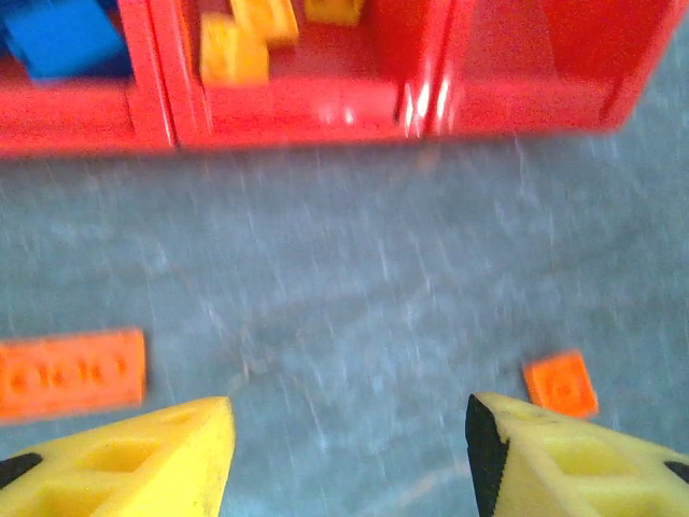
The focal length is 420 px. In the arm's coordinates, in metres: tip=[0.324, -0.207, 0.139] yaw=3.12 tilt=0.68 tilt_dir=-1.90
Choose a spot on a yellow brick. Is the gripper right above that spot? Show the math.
Yellow brick: at (233, 54)
Going straight down, the gripper lands at: (289, 374)
Error right in the picture ≈ -0.031 m
Error up in the picture ≈ 0.151 m
Picture right, in the arm's axes = (cos(yaw), sin(yaw)) = (cos(3.12), sin(3.12)) = (-1.000, 0.022)
Picture up, in the arm's axes = (-sin(yaw), cos(yaw)) = (-0.022, -1.000)
Move = error right × picture right + error up × picture up = -0.031 × (-1.000, 0.022) + 0.151 × (-0.022, -1.000) = (0.028, -0.152) m
Target = tip + move = (0.324, -0.207) + (0.028, -0.152) = (0.352, -0.359) m
Length of the move = √(0.028² + (-0.152)²) = 0.155 m
Lined up (within 0.02 m)? 0.155 ≥ 0.02, so no
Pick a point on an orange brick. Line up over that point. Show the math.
Orange brick: at (84, 372)
Going straight down, the gripper lands at: (289, 374)
Error right in the picture ≈ -0.092 m
Error up in the picture ≈ 0.004 m
Picture right, in the arm's axes = (cos(yaw), sin(yaw)) = (cos(3.12), sin(3.12)) = (-1.000, 0.022)
Picture up, in the arm's axes = (-sin(yaw), cos(yaw)) = (-0.022, -1.000)
Move = error right × picture right + error up × picture up = -0.092 × (-1.000, 0.022) + 0.004 × (-0.022, -1.000) = (0.092, -0.006) m
Target = tip + move = (0.324, -0.207) + (0.092, -0.006) = (0.416, -0.213) m
Length of the move = √(0.092² + (-0.006)²) = 0.092 m
Already lined up (within 0.02 m)? 0.092 ≥ 0.02, so no
